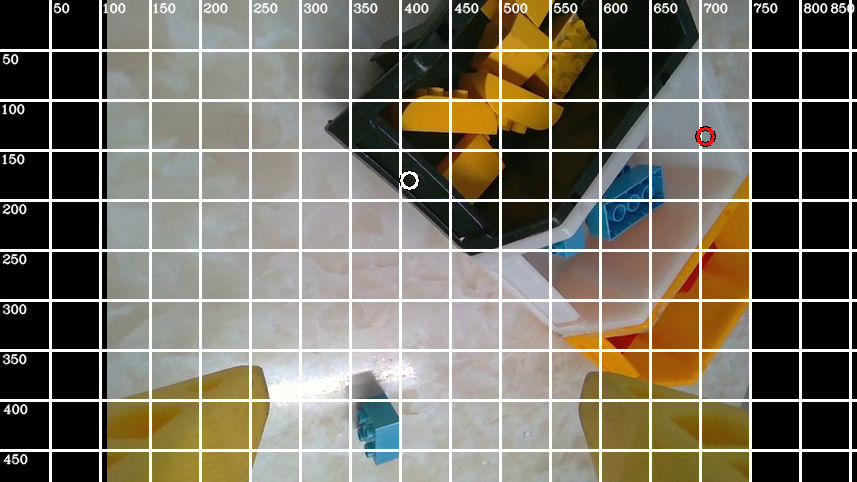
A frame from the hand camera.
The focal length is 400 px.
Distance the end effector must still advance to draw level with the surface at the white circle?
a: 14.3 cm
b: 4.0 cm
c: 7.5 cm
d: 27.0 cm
a: 14.3 cm

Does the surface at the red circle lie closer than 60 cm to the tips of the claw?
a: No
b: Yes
b: Yes

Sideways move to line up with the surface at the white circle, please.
left by 0.9 cm

